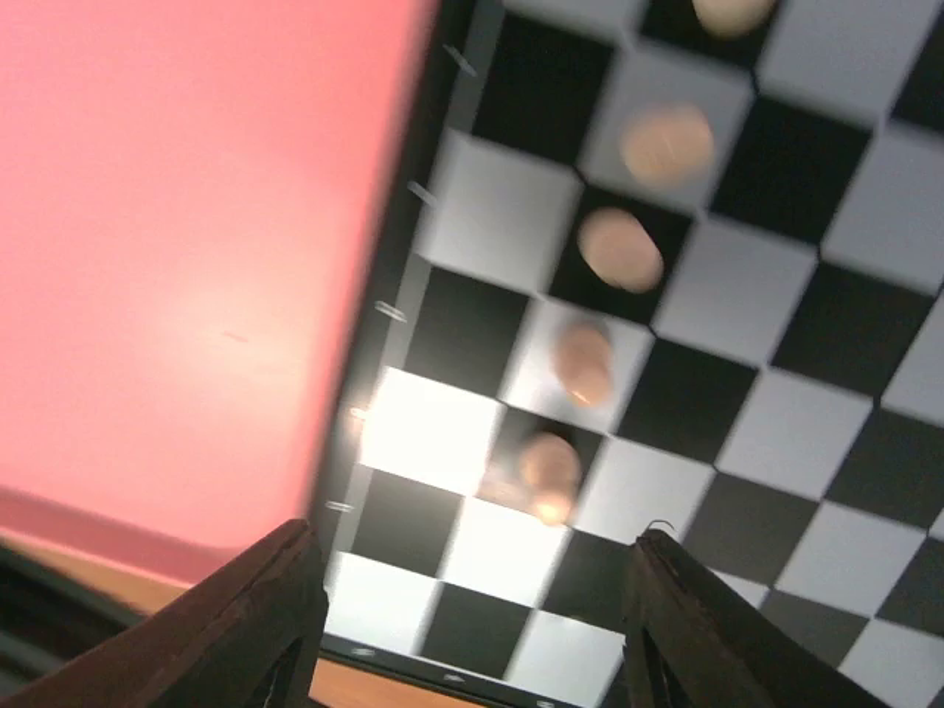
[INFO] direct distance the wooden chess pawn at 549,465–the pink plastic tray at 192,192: 5 inches
